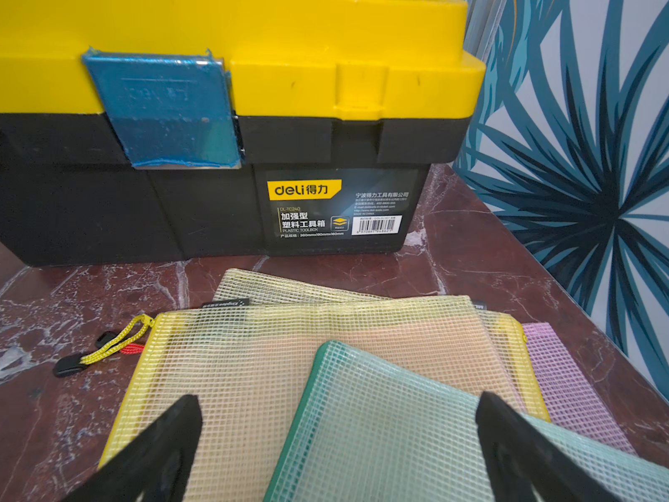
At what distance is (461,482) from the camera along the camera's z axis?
156 millimetres

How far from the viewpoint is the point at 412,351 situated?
0.206 metres

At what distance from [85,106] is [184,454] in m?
0.170

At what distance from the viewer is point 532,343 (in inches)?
8.75

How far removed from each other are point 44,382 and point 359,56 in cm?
27.5

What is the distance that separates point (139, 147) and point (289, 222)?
0.108 metres

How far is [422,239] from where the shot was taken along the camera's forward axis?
29.7cm

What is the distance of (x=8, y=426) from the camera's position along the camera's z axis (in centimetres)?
17.0

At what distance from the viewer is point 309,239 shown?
0.811 feet

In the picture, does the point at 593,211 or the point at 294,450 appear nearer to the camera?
the point at 294,450

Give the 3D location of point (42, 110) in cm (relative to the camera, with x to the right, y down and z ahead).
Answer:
(-15.6, -7.0, 15.0)

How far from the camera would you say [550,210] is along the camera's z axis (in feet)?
1.054

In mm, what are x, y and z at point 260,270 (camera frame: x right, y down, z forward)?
(-67, 16, 256)

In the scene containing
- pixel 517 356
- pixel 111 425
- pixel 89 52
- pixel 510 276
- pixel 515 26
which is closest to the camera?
pixel 89 52

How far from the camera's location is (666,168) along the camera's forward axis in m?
0.220

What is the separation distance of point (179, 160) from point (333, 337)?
153 mm

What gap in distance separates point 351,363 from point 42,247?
260 mm

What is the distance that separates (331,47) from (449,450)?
224 millimetres

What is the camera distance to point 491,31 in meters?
0.375

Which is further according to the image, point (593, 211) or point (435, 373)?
point (593, 211)

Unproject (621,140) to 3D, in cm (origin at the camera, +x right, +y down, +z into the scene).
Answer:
(25.7, -9.2, 24.8)

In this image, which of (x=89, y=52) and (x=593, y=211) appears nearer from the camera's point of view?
(x=89, y=52)

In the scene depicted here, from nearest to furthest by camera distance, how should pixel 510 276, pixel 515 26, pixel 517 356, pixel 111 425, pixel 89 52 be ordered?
pixel 89 52
pixel 111 425
pixel 517 356
pixel 510 276
pixel 515 26
